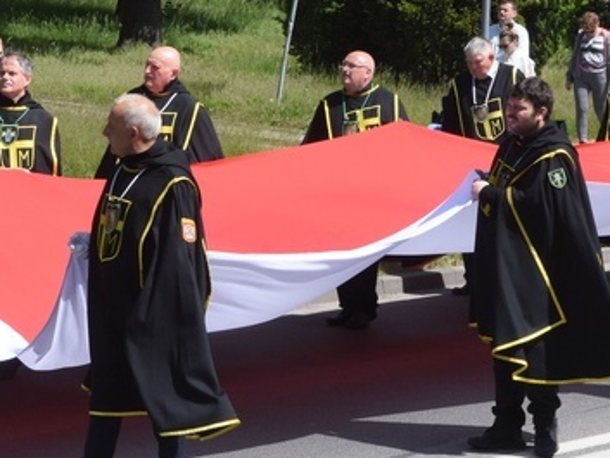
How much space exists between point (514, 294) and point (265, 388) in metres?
2.08

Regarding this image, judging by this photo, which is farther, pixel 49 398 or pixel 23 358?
pixel 49 398

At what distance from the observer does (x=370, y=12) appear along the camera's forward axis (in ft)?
87.9

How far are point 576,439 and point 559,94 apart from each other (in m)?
18.4

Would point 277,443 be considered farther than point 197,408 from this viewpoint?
Yes

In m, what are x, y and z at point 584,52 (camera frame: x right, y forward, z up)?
(3.45, 22.58, 2.18)

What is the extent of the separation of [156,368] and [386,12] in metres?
19.6

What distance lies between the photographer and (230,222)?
32.2 ft

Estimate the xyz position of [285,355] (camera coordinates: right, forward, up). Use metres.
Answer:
(-0.12, 11.22, -0.78)

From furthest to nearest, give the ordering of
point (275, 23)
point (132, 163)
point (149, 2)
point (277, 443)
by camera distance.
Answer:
point (275, 23) > point (149, 2) > point (277, 443) > point (132, 163)

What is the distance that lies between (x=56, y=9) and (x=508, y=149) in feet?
96.6

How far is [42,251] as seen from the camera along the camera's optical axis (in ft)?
30.0

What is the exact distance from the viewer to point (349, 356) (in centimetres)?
1121

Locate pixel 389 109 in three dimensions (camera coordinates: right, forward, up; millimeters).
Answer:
(568, 12216, 801)

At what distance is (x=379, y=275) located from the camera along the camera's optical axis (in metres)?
13.9

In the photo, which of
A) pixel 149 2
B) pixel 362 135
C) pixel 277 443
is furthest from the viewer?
pixel 149 2

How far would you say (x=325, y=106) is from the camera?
1234cm

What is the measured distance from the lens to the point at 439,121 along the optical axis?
13.8 metres

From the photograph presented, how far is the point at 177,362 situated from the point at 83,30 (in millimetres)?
26049

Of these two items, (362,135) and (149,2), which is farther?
(149,2)

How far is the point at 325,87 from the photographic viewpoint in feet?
83.2

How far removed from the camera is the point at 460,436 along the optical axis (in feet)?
30.5

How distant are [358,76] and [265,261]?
296 cm
